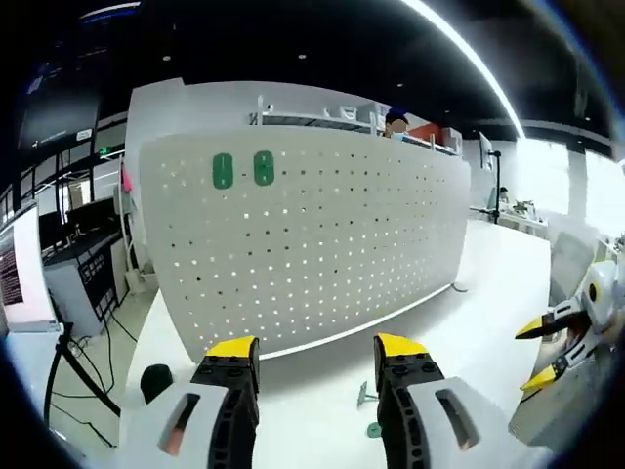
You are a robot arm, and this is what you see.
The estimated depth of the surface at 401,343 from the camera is 8.3 cm.
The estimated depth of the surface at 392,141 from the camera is 30.7 cm.
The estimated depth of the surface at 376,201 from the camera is 32.5 cm.
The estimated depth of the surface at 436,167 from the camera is 36.8 cm.
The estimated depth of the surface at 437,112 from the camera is 300.3 cm.
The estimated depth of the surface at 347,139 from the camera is 27.6 cm.
